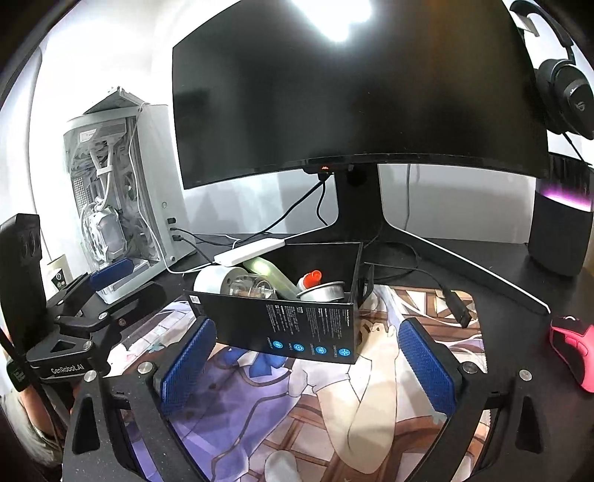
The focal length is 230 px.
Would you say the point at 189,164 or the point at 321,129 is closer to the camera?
the point at 321,129

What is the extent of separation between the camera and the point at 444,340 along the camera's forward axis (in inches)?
7.50

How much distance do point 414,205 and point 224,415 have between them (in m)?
0.57

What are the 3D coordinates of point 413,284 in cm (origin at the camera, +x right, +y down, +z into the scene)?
(14.6, 3.8, 29.3)

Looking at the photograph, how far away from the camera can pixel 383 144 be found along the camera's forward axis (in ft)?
0.76

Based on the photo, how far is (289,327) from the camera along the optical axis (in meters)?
0.19

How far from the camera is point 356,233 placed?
0.45 metres

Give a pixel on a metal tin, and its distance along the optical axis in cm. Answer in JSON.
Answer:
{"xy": [327, 293], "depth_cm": 23.1}

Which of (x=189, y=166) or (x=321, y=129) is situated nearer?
(x=321, y=129)

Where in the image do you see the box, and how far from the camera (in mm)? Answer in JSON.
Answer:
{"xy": [297, 330], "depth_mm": 188}

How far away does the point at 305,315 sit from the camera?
17.8cm

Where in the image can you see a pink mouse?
(575,349)

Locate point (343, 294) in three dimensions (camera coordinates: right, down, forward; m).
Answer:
(0.039, 0.041, 0.244)

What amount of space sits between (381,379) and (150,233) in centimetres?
53.0

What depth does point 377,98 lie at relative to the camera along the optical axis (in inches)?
8.19

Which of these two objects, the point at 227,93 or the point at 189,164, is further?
the point at 189,164

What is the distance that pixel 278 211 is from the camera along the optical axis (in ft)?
2.41

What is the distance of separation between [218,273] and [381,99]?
265mm

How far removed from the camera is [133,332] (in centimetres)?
26.1

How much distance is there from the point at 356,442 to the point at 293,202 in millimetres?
658
